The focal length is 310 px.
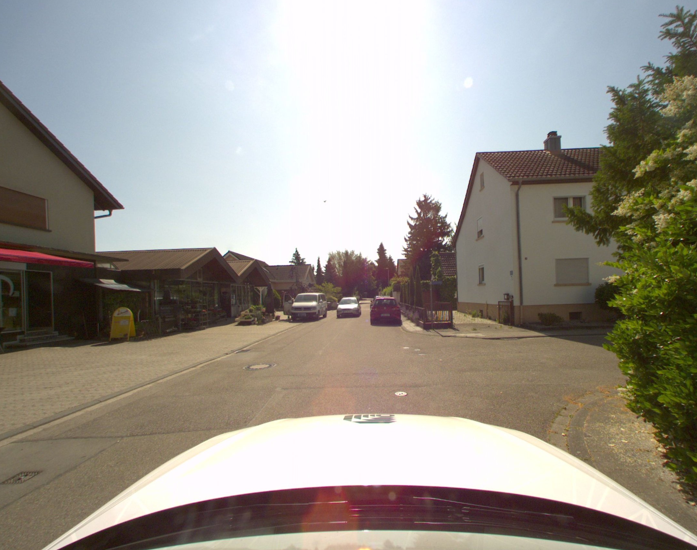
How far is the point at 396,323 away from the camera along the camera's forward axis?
17727mm

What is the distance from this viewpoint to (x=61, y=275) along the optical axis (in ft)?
45.0

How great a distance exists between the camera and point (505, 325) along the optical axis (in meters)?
13.7

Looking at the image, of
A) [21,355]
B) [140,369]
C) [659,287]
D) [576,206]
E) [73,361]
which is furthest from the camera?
[21,355]

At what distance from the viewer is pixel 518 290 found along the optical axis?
13671 mm

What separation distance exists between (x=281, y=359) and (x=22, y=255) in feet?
31.6

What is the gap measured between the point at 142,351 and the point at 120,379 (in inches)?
164

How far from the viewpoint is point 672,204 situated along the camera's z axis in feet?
8.23

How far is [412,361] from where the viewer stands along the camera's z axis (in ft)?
23.2

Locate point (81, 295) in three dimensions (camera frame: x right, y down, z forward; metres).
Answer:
(-11.80, 0.94, 14.55)

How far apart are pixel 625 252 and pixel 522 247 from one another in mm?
12710

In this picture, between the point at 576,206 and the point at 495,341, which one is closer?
the point at 576,206

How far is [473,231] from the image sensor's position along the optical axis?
19.4 meters

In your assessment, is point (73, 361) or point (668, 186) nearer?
point (668, 186)

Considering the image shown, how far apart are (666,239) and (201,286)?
23.4m

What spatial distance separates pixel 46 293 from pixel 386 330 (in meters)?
14.0

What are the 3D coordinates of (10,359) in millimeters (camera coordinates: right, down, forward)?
(-9999, 2501, 9719)

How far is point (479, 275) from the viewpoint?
60.3 ft

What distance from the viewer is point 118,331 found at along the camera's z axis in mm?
13123

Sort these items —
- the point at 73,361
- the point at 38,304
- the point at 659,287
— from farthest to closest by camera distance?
the point at 38,304 > the point at 73,361 > the point at 659,287

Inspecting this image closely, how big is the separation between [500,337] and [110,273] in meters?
17.9

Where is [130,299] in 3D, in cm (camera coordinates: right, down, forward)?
(-1002, 114, 1499)

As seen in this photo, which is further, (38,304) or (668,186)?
(38,304)
